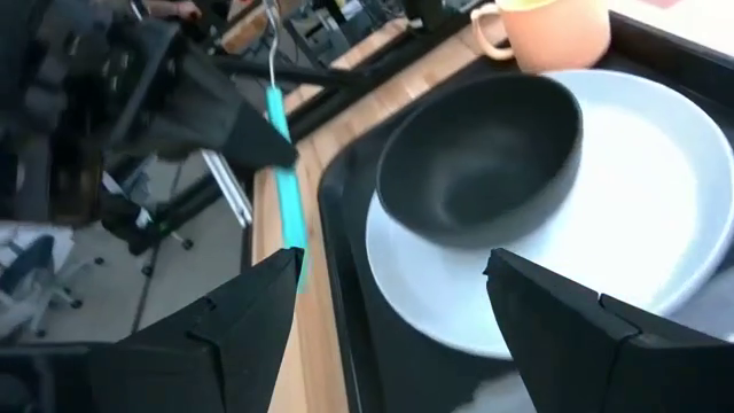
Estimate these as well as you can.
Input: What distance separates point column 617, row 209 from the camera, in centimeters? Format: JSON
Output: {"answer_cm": 25.8}
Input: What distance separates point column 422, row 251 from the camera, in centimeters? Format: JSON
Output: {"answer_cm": 33.1}
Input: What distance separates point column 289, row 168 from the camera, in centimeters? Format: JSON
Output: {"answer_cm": 19.1}
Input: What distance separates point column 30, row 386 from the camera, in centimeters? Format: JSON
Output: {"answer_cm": 3.4}
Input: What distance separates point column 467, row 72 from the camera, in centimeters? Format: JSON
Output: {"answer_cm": 45.7}
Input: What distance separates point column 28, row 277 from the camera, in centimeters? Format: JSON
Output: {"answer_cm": 274.9}
